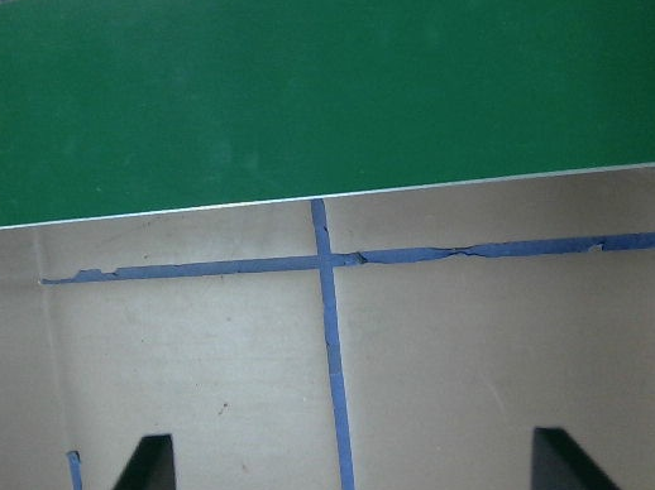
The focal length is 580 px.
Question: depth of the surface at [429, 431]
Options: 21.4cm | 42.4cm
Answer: 42.4cm

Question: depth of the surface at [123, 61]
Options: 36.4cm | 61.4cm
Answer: 36.4cm

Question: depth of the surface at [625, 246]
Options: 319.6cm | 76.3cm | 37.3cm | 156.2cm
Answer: 37.3cm

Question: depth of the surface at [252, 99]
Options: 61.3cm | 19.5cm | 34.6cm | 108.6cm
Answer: 34.6cm

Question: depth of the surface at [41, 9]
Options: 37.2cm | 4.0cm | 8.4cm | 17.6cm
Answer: 37.2cm

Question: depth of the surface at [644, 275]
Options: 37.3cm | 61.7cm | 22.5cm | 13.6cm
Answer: 37.3cm

